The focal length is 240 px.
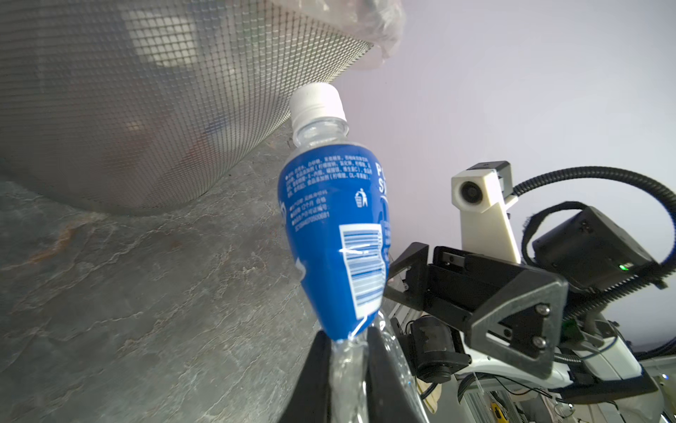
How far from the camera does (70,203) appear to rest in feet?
0.676

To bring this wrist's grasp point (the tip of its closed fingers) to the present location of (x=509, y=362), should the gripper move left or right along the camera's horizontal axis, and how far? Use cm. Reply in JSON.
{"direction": "right", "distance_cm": 10.8}

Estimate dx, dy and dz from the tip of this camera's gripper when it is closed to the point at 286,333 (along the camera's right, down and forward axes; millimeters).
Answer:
(-74, 106, 225)

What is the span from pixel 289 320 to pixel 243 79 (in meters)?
0.289

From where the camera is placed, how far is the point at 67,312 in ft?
0.595

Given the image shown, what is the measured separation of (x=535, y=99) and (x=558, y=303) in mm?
612

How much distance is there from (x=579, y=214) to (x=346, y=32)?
25.3 centimetres

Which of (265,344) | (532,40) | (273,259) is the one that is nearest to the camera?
(265,344)

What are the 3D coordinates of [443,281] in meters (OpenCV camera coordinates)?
(0.100, 0.068, 0.237)

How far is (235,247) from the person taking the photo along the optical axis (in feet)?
1.028

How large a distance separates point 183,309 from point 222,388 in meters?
0.084

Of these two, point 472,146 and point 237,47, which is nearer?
point 237,47

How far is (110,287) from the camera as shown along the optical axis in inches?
8.09

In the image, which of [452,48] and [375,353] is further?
[452,48]

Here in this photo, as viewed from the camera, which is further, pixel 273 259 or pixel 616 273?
pixel 273 259

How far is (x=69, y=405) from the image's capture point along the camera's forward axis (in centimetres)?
16.5

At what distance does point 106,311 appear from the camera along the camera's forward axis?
0.197 meters

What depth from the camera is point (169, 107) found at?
0.476 feet

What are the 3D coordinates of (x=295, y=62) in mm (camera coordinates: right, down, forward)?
(-28, -81, 141)

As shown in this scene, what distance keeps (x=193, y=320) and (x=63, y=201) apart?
147mm

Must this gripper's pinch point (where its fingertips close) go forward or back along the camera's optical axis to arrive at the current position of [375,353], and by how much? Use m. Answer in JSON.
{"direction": "back", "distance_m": 0.018}

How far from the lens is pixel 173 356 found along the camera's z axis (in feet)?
0.717

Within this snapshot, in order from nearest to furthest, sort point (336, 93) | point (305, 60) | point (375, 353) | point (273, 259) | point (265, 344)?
point (375, 353) < point (336, 93) < point (305, 60) < point (265, 344) < point (273, 259)

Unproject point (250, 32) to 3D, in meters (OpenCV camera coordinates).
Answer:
(-0.045, -0.080, 0.117)

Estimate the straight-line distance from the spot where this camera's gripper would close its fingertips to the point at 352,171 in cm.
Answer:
6.5

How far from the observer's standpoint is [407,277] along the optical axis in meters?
0.241

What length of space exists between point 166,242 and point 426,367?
39.5cm
